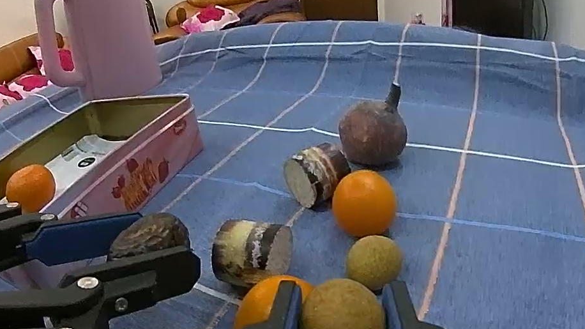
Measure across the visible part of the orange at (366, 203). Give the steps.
Real span ≈ 3.4 cm
Edges: (332, 203), (395, 203)
Span in pixels = 395 − 332 = 63 px
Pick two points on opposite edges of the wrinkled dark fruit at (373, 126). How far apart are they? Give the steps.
Real span ≈ 4.6 cm
Edges: (338, 132), (403, 122)
Span in pixels = √((403 − 338)² + (132 − 122)²) = 66 px
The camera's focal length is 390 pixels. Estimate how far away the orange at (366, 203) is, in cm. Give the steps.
Depth = focal length × real span ÷ span in pixels = 390 × 3.4 ÷ 63 = 21.0 cm
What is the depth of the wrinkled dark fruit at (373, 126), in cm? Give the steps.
Depth = focal length × real span ÷ span in pixels = 390 × 4.6 ÷ 66 = 27.2 cm
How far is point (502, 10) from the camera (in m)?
1.518
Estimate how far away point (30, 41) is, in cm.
237.9
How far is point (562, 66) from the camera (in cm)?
35.3
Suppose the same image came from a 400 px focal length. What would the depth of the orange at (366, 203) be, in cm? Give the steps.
Depth = focal length × real span ÷ span in pixels = 400 × 3.4 ÷ 63 = 21.6 cm
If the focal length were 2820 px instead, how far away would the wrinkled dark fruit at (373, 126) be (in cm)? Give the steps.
Depth = focal length × real span ÷ span in pixels = 2820 × 4.6 ÷ 66 = 196.5 cm
